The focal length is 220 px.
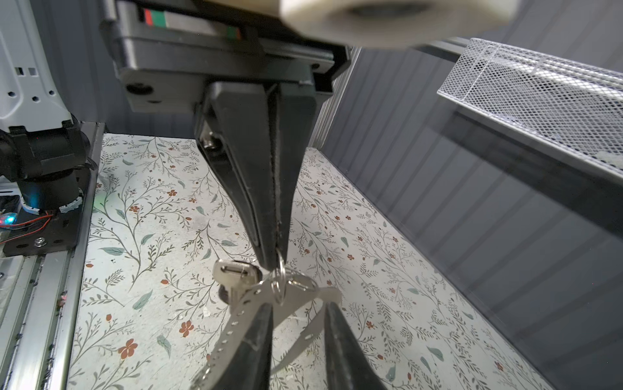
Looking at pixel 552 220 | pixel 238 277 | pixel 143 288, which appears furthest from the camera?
pixel 552 220

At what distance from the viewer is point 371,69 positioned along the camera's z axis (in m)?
0.775

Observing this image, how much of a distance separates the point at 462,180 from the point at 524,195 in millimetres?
117

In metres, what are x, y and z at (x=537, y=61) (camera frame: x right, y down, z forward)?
(0.403, -0.204, 0.371)

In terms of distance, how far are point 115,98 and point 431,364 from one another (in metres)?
0.903

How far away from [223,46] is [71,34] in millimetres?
682

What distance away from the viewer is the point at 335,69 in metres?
0.118

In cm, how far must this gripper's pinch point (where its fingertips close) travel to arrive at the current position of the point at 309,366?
29.1

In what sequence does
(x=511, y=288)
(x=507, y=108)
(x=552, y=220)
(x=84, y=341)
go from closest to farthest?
(x=84, y=341), (x=507, y=108), (x=552, y=220), (x=511, y=288)

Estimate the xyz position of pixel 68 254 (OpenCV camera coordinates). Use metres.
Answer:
(-0.346, 0.091, 0.326)

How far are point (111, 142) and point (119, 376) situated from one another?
0.504 m

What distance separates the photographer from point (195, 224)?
440mm

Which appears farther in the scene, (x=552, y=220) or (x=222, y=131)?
(x=552, y=220)

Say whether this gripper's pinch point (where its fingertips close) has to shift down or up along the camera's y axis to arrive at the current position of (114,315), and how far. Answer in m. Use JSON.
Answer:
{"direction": "down", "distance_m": 0.104}

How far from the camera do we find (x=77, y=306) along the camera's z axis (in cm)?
28.2

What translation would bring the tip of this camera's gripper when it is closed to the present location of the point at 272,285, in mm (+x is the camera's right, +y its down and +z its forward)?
(-13, -5, 16)

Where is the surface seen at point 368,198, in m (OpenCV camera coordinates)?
(0.242, 0.030, 0.770)

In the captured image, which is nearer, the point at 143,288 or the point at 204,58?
the point at 204,58

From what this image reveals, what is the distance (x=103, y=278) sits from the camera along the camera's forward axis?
31.4 centimetres

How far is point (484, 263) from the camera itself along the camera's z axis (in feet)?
1.759

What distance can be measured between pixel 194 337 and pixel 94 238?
227 mm

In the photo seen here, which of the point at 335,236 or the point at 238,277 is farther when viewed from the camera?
the point at 335,236

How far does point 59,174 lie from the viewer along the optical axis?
1.104 ft

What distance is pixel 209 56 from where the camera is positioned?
2.97 inches

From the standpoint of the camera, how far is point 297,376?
0.303 m

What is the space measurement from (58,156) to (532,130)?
2.447 ft

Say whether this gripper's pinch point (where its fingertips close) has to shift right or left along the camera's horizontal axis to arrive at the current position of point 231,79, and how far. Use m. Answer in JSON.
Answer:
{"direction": "left", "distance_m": 0.024}
